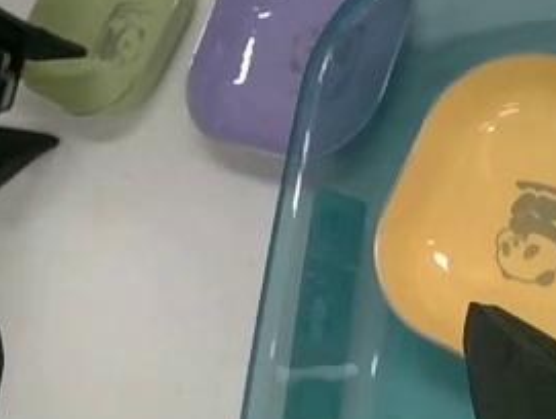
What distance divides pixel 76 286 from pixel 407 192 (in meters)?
0.279

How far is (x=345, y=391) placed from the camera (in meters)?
0.428

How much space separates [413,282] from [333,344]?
0.197ft

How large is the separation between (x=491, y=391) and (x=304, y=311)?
0.269 m

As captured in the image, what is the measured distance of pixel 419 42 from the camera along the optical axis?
0.434 meters

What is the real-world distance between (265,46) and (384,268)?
0.210 meters

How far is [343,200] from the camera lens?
42.4cm

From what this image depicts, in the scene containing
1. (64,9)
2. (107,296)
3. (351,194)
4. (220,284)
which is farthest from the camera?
(64,9)

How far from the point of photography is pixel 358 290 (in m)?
0.435

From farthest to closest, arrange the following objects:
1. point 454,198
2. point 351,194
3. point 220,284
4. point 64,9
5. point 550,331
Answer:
point 64,9 → point 220,284 → point 351,194 → point 454,198 → point 550,331

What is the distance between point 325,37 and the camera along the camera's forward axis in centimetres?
41.6

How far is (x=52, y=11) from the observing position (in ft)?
2.067

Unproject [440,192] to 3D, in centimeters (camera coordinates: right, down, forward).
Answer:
(7.9, -0.8, 39.8)

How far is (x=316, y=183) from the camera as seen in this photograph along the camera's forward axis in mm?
409

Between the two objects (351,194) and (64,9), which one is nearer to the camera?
(351,194)

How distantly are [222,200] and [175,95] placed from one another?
3.74 inches

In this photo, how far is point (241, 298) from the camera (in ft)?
1.643

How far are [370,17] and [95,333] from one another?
0.287m

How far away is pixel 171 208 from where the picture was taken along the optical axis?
54.9cm

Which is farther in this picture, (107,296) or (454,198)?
(107,296)

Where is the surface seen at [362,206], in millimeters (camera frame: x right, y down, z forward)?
(45, -2, 437)

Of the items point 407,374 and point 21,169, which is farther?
point 21,169

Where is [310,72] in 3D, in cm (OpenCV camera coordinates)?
(1.6, -6.9, 41.5)
